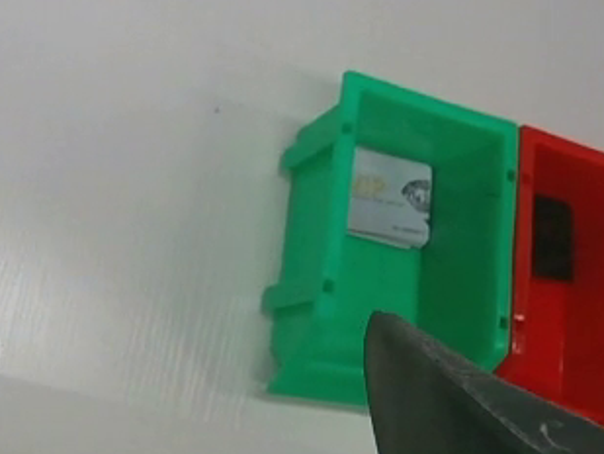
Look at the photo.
**Question:** Is point column 104, row 331 less than 10 in out from the lens? Write 1 for yes and 0 for no.
**Answer:** 0

**Question:** Of the two, point column 454, row 120 and point column 503, row 417, which is closest to the camera?
**Answer:** Comparing point column 454, row 120 with point column 503, row 417, the nearer to the camera is point column 503, row 417.

**Question:** the depth at point column 212, row 302?
**Answer:** The estimated depth of point column 212, row 302 from the camera is 17.8 in.

**Question:** What's the camera depth reading for point column 75, row 451?
**Answer:** Along the camera's viewing axis, point column 75, row 451 is 15.8 in out.

**Question:** Please tell me the depth of point column 286, row 317 as seen from the camera.
**Answer:** The depth of point column 286, row 317 is 17.4 in.

